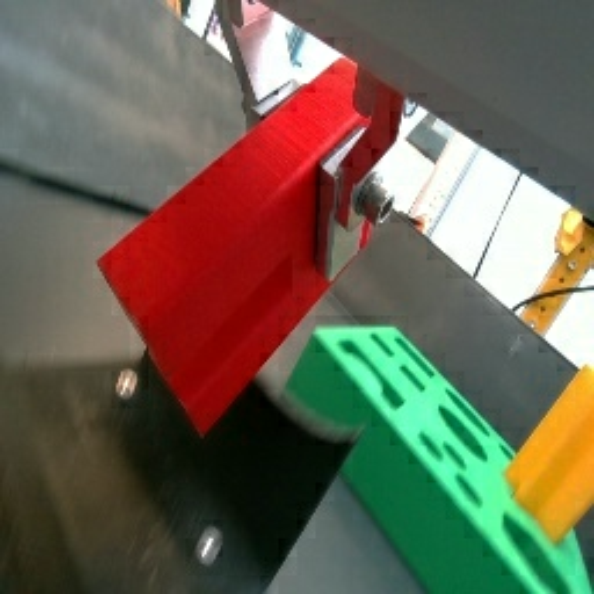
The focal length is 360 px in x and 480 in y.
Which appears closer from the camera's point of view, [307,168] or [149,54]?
[307,168]

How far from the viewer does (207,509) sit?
17.0cm

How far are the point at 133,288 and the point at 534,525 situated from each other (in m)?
0.328

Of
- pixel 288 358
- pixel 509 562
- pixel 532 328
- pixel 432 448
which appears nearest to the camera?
pixel 509 562

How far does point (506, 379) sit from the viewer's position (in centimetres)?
49.3

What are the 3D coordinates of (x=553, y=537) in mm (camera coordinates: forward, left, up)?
(278, -203, -140)

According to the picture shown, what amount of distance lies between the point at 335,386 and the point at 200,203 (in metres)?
0.193

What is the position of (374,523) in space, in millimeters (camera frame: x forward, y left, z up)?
(253, -59, -120)

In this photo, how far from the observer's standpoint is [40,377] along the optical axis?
6.50 inches

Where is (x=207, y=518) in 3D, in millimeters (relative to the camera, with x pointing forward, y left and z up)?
(167, 38, -77)

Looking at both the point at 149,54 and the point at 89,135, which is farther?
the point at 149,54

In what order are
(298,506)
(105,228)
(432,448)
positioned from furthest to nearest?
(105,228) > (432,448) > (298,506)

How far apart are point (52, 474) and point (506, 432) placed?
1.712 feet

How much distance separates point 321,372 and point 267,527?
0.126m

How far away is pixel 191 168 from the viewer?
17.09 inches

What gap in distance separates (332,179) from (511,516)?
0.261m

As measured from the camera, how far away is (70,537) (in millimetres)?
128

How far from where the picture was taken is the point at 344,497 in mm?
253

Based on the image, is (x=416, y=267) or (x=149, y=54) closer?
(x=149, y=54)

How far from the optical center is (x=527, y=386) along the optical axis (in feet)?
1.581

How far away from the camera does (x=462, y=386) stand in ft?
1.683

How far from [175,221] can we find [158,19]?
412mm

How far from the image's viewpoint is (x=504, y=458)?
0.360m
